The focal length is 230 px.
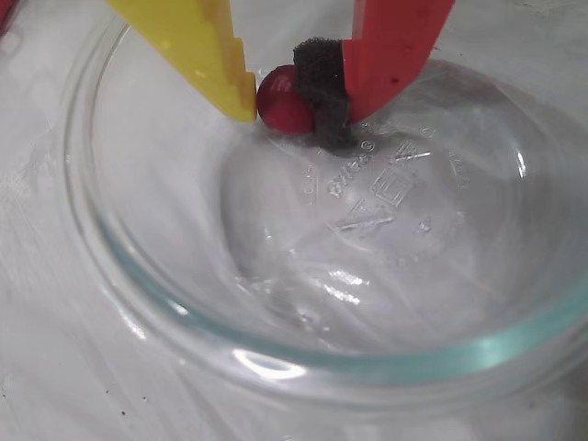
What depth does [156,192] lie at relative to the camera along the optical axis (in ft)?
0.358

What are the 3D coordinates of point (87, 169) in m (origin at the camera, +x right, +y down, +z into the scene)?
(-0.101, -0.026, 0.114)

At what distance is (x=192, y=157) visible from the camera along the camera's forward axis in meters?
0.107

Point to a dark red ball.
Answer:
(280, 102)

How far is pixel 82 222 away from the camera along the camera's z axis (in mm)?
113

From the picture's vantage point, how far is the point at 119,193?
0.366 feet

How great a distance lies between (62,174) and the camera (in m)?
0.114

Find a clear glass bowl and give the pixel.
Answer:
[367,363]

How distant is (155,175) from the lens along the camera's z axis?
0.357ft

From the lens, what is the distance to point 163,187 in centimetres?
10.9

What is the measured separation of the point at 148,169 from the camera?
109mm
